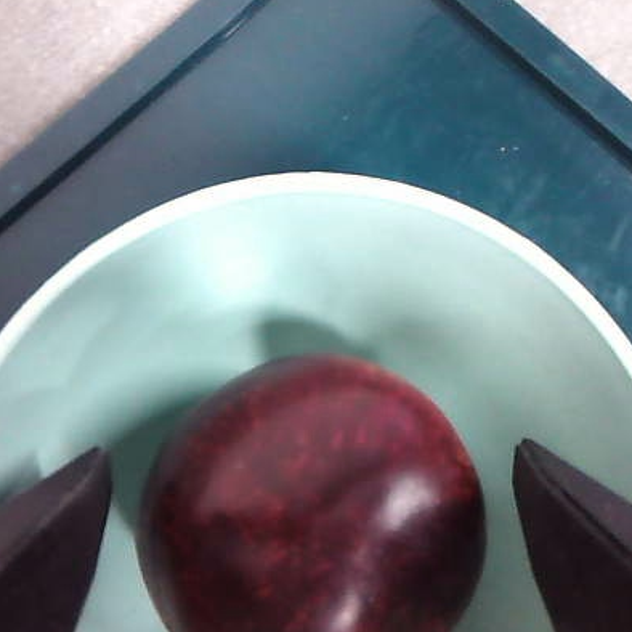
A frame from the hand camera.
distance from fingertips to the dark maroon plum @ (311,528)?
Around 1.8 centimeters
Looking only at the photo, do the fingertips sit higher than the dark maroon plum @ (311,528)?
Yes
